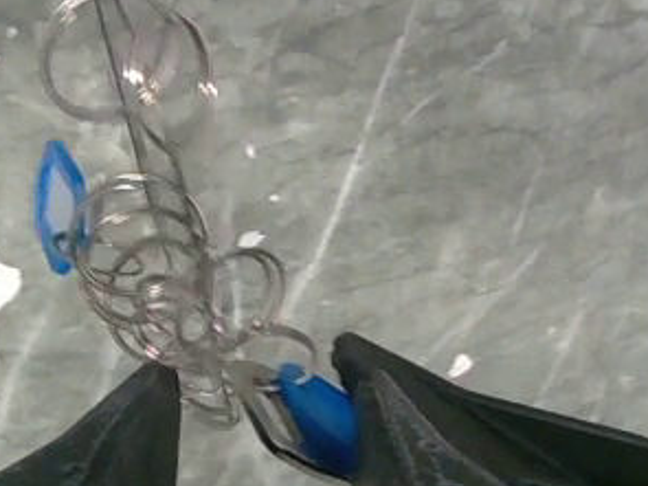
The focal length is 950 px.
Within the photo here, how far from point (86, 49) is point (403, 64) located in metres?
0.10

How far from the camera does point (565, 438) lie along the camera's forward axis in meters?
0.19

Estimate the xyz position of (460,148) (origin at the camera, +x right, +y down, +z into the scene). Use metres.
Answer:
(0.047, -0.032, 0.330)

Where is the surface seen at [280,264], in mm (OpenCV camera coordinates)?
(-15, 7, 312)

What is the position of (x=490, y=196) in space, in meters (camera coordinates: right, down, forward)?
(0.060, -0.016, 0.343)

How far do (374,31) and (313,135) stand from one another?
38mm

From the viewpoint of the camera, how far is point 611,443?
18.8 centimetres

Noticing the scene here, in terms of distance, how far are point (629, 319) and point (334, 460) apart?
273 mm

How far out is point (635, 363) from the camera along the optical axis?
40.8 cm

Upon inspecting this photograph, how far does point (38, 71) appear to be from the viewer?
258 millimetres

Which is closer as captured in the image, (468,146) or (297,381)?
(297,381)

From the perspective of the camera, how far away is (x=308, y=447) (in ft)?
0.50

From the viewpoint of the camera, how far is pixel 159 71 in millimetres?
273

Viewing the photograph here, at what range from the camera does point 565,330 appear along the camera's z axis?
38.2 cm

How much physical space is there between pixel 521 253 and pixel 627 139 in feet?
0.20

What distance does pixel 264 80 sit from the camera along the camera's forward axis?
0.948 feet

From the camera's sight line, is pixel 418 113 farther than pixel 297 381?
Yes

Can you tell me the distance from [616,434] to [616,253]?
20.0 centimetres

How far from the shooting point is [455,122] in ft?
1.07
